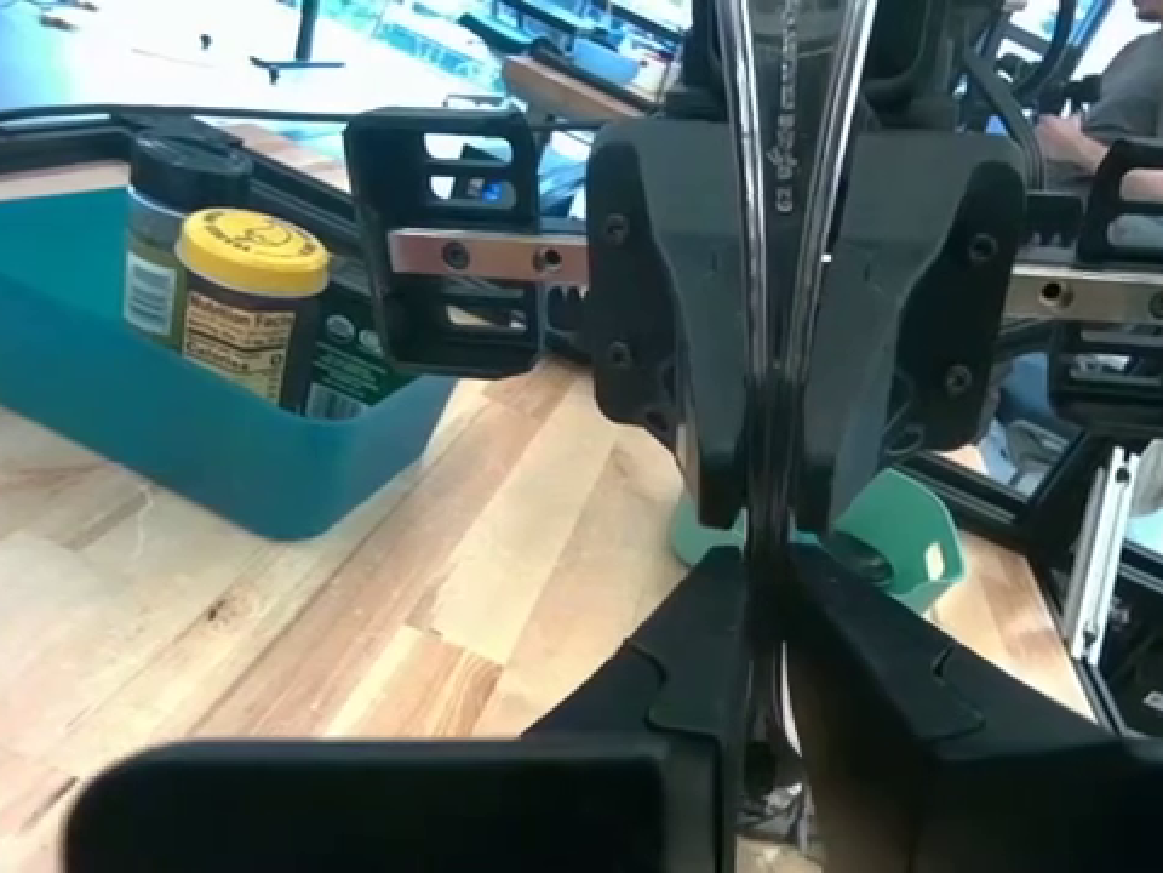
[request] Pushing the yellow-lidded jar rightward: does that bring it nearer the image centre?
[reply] Yes.
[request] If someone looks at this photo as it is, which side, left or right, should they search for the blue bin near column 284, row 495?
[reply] Left.
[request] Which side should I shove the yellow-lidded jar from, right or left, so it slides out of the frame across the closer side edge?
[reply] Right.
